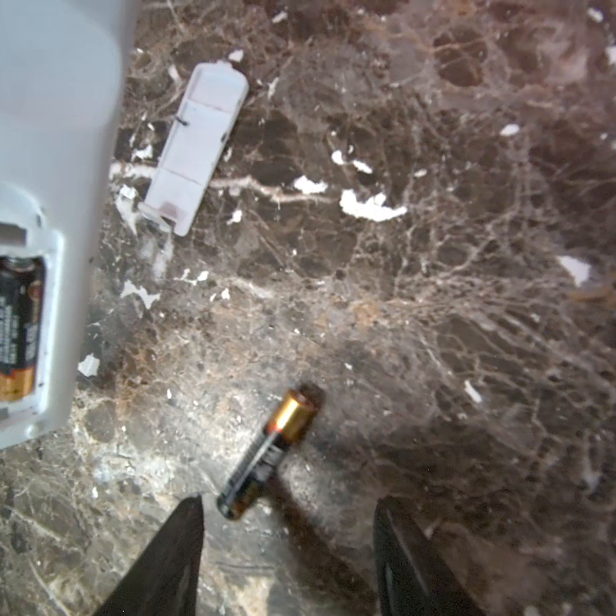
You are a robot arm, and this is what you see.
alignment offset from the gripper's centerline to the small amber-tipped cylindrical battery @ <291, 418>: Right: 3 millimetres, then up: 15 millimetres.
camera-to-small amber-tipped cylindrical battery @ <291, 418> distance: 106 millimetres.
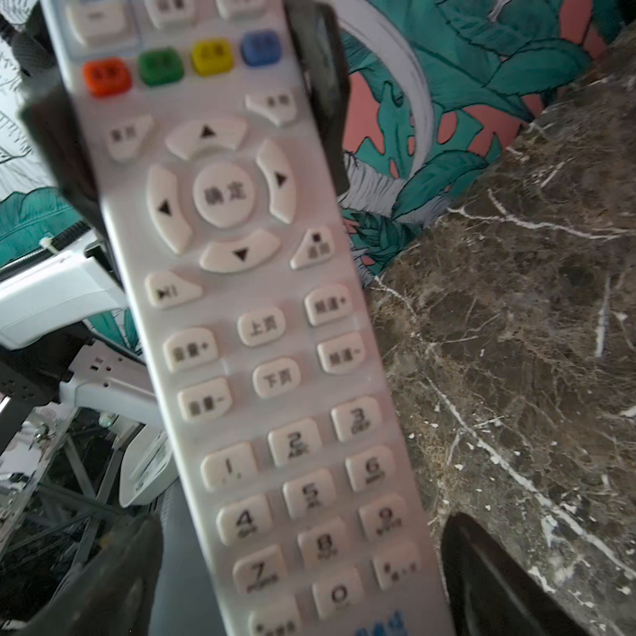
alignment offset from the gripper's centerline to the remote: Left: 22 millimetres, then up: 98 millimetres.
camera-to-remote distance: 71 millimetres.
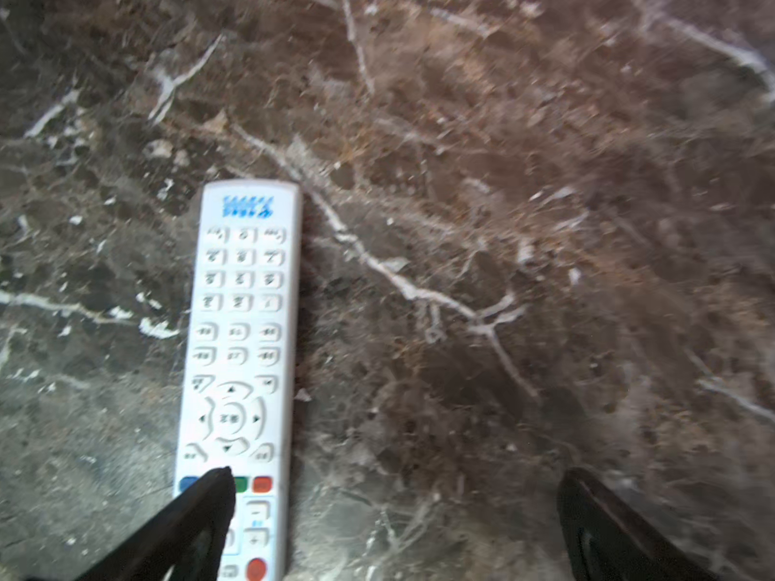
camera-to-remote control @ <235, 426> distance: 150 millimetres.
